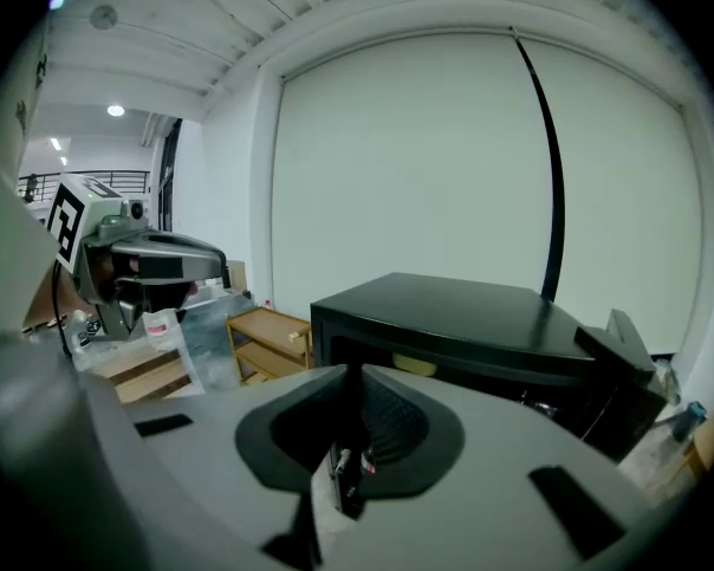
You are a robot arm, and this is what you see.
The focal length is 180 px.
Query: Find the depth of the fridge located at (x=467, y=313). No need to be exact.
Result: 22 cm
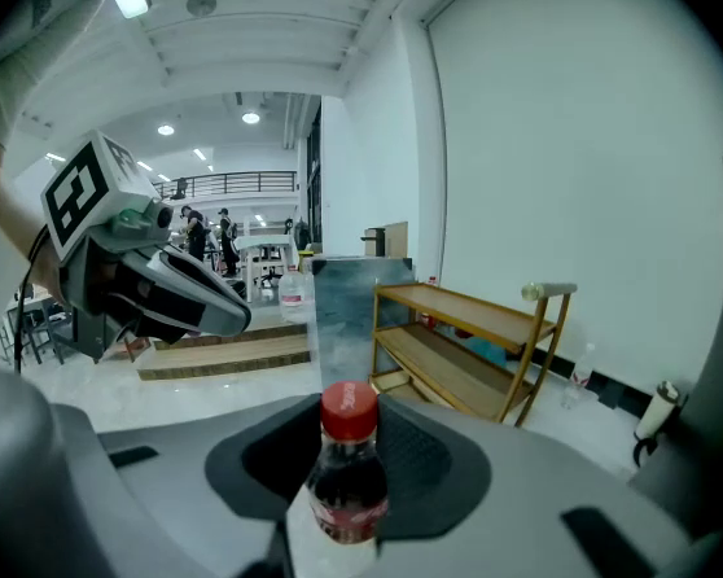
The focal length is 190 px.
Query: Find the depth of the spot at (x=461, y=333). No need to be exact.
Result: 100 cm
